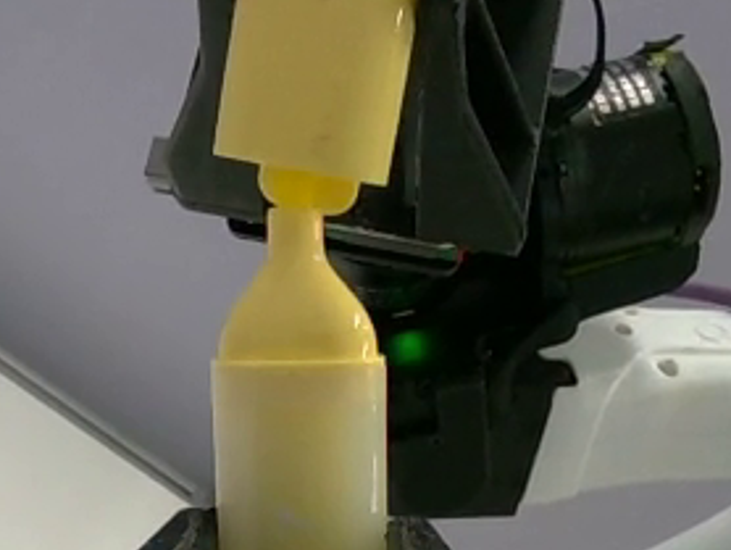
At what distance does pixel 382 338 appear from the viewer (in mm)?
321

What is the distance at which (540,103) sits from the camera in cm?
21.6

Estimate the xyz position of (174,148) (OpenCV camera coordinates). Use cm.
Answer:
(-3.3, -2.1, 18.0)

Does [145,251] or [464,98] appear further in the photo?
[145,251]

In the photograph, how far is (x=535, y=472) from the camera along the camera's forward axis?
13.44 inches

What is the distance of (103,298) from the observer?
2.430 feet

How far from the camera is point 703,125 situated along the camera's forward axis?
30.4 centimetres

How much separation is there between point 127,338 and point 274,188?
2.073 ft

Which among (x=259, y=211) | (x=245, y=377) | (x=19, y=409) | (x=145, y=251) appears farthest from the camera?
(x=145, y=251)

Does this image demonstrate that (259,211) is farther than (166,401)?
No

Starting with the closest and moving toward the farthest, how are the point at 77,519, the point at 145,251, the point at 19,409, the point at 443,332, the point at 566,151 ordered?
the point at 566,151 → the point at 443,332 → the point at 77,519 → the point at 19,409 → the point at 145,251

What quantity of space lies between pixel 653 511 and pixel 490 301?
52.0 centimetres

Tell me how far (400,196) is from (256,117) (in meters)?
0.059

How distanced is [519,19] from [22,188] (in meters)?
0.570

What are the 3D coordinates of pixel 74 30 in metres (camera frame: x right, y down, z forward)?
(-0.189, -0.156, 0.688)

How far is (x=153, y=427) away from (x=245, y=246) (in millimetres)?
162

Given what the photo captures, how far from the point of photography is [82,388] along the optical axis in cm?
76.2

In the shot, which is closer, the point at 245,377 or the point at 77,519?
the point at 245,377

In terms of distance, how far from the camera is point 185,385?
2.477ft

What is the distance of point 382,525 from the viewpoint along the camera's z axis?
143 mm

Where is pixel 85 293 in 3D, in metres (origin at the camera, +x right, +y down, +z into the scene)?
(-0.202, 0.014, 0.740)

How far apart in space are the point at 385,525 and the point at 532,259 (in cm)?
17.5

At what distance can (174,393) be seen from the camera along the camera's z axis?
2.488 feet
